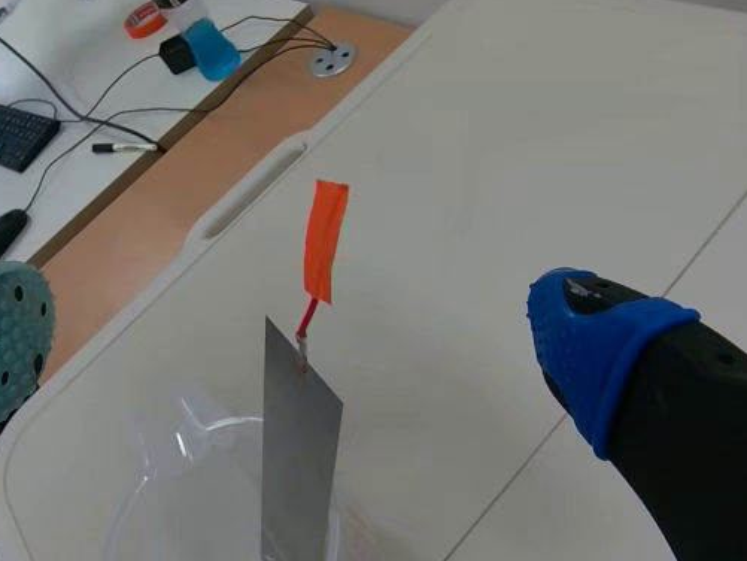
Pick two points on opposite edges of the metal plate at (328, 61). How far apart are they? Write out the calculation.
Actual span ~ 7.5 cm
Opposite edges: (310, 71), (356, 50)
Apparent span = sqrt((356 - 310)**2 + (71 - 50)**2) = 51 px
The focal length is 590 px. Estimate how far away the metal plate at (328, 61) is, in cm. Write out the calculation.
Depth = focal length * actual span / apparent span = 590 * 7.5 / 51 = 86.8 cm
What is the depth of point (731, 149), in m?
0.315
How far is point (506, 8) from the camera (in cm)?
44.4
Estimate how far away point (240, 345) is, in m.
0.359
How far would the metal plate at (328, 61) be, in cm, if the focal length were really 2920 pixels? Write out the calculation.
Depth = focal length * actual span / apparent span = 2920 * 7.5 / 51 = 429.4 cm
